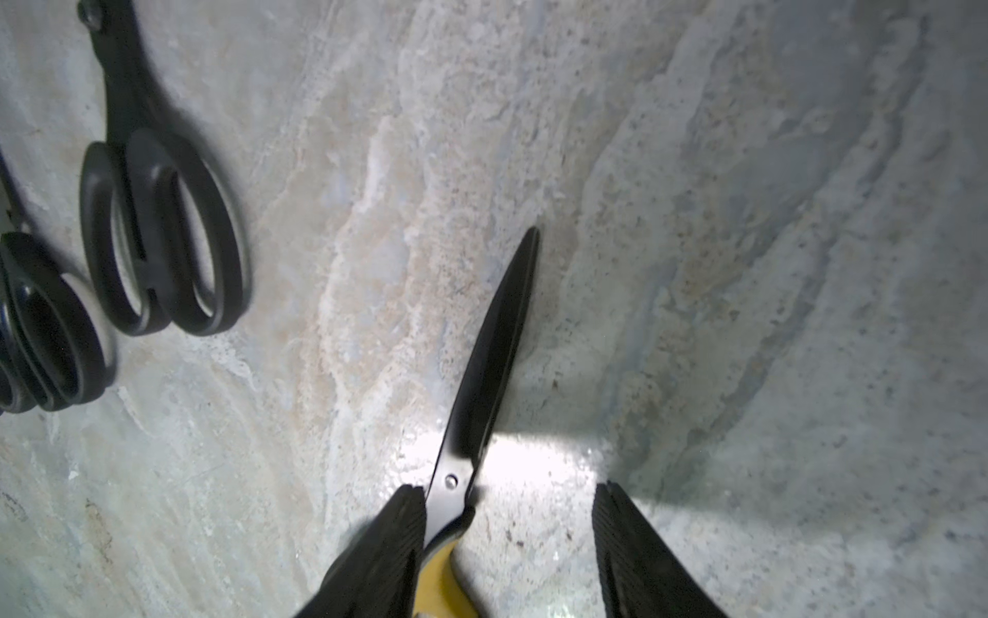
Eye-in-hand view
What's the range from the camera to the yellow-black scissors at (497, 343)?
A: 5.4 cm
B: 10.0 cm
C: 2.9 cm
B
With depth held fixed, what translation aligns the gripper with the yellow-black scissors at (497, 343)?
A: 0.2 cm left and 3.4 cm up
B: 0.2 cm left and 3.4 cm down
A
